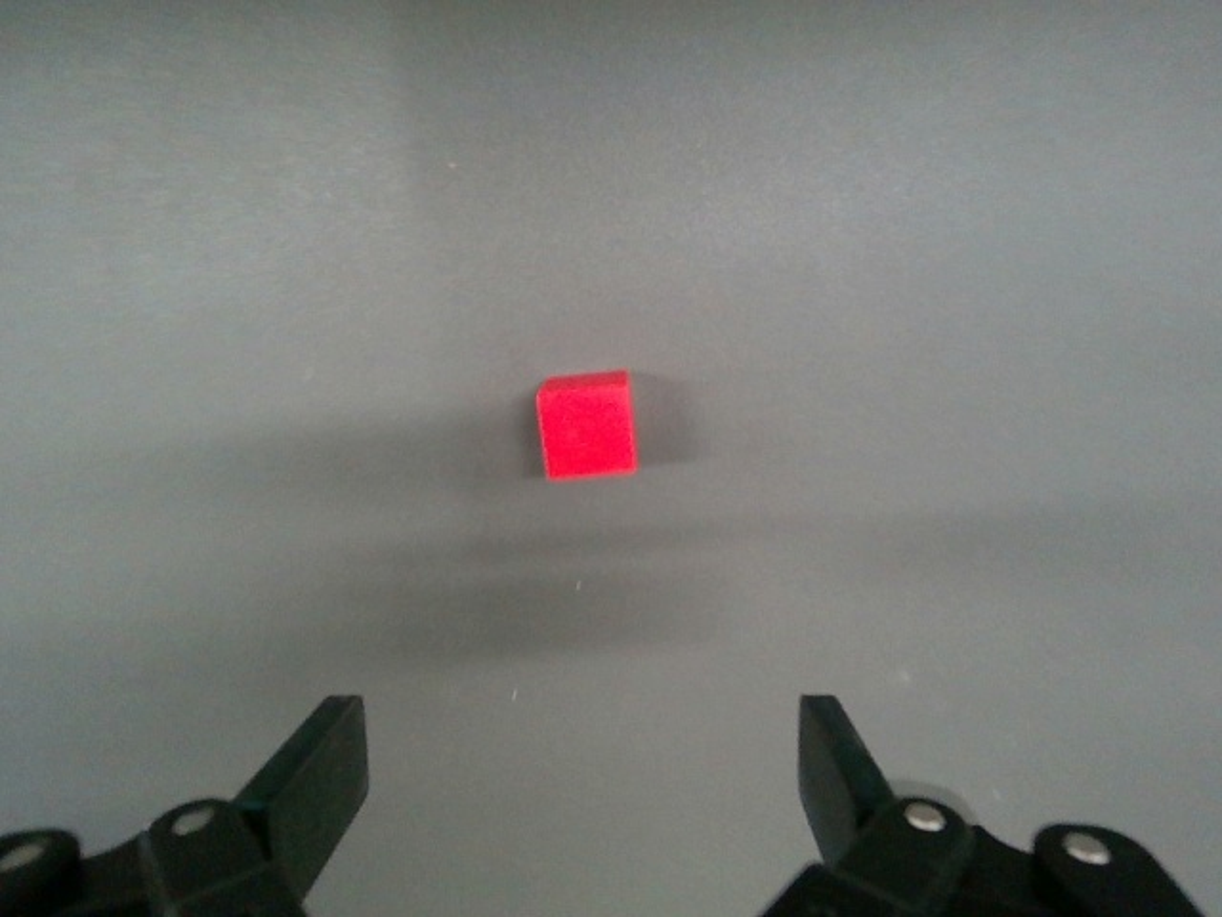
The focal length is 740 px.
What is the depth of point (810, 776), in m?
0.137
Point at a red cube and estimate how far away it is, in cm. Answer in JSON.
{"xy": [587, 434], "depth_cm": 28.8}
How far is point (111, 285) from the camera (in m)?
0.307
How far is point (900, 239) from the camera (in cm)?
30.0
